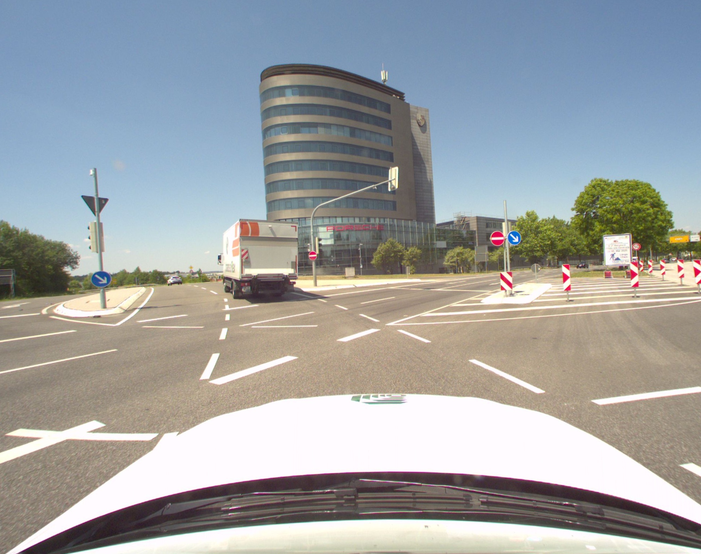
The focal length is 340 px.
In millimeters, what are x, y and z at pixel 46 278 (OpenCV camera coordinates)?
(-62800, 167, 75351)

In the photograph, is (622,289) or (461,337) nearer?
(461,337)

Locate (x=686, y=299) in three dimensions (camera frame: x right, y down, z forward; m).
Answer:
(12.47, 0.82, 11.70)

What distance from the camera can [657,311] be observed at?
30.4ft

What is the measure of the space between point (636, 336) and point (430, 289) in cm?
1510

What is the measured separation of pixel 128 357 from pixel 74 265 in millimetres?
88437

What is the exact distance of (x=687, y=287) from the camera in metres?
16.3

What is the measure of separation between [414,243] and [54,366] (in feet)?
203

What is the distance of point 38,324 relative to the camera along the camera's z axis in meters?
11.0

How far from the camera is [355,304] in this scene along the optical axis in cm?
1428

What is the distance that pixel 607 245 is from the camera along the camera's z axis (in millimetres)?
28186

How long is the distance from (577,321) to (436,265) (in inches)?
2578

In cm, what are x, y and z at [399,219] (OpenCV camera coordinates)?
(1117, -1265, 7416)

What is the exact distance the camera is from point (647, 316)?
8.59 metres

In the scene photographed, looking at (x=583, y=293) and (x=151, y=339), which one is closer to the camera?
(x=151, y=339)

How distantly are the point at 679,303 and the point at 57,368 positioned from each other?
1671cm

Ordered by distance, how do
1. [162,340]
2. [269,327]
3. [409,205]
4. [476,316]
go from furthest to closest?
1. [409,205]
2. [476,316]
3. [269,327]
4. [162,340]

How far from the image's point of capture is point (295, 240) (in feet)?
50.1

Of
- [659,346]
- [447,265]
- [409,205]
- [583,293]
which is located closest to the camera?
[659,346]

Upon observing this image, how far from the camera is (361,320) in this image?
397 inches

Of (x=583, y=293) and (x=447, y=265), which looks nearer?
(x=583, y=293)

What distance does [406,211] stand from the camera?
75220 millimetres

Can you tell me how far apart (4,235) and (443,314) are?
68009 mm
